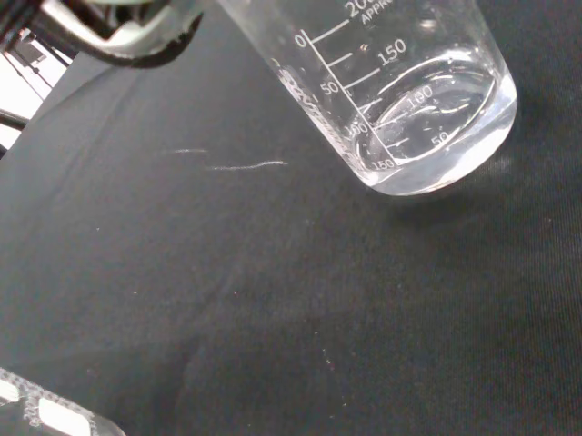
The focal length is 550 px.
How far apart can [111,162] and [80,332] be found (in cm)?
17.1

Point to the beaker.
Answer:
[408, 91]

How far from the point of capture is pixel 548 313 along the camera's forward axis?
14.2 centimetres

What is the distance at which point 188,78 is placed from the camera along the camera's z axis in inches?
16.98

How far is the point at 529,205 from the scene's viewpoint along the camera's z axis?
16.6cm

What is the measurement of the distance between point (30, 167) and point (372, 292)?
18.88 inches

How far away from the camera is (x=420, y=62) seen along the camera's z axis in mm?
164

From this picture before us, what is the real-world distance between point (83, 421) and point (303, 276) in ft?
0.295

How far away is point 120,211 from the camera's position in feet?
1.156

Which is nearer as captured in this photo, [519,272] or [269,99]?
[519,272]

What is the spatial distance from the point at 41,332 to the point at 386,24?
25.7cm

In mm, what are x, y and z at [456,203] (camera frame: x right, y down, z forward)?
(54, -5, 184)

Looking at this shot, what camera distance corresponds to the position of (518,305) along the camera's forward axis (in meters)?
0.148

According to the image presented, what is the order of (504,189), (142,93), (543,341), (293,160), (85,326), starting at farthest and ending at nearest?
(142,93)
(85,326)
(293,160)
(504,189)
(543,341)

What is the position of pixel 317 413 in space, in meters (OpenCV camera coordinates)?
(0.007, 0.058, 0.166)

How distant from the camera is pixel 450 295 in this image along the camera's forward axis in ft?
0.535

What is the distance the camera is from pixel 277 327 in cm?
19.9

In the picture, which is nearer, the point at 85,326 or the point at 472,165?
the point at 472,165
